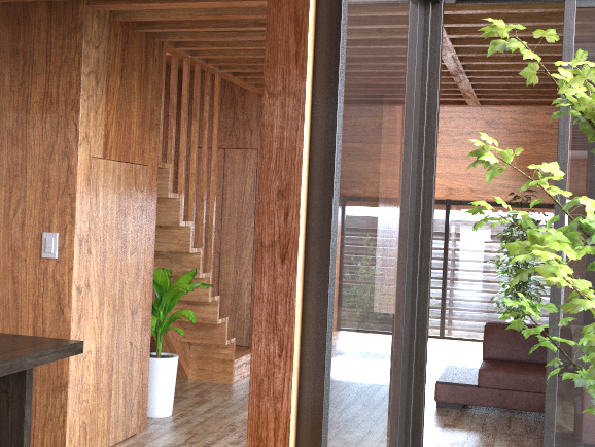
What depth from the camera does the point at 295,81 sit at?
2.01 meters

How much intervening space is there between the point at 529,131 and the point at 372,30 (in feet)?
21.4

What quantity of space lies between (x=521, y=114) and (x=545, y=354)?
9.49 ft

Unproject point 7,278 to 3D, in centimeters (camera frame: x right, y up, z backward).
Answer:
(-146, -28, -452)

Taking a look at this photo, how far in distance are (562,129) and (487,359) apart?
3.27 metres

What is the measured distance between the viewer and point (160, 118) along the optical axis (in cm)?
537

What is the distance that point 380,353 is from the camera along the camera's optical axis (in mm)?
3250

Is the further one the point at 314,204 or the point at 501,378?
the point at 501,378

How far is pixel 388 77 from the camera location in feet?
10.3

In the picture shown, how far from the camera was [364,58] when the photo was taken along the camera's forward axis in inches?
107

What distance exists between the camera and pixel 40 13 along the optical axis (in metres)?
4.48

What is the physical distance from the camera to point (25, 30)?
4.50 metres

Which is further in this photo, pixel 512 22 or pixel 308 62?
pixel 512 22

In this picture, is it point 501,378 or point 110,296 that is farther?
point 501,378

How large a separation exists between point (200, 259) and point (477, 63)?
219 cm

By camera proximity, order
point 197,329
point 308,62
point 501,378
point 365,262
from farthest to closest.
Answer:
point 197,329 → point 501,378 → point 365,262 → point 308,62

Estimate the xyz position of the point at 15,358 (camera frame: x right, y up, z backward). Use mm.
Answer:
(-1081, -520, -3454)

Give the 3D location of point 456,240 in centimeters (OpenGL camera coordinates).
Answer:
(177, -19, -1029)

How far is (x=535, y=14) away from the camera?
14.7 ft

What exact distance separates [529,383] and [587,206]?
3362mm

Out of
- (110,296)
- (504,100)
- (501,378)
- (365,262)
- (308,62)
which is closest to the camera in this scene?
(308,62)

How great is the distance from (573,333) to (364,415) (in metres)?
1.31

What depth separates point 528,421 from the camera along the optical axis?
6.20m
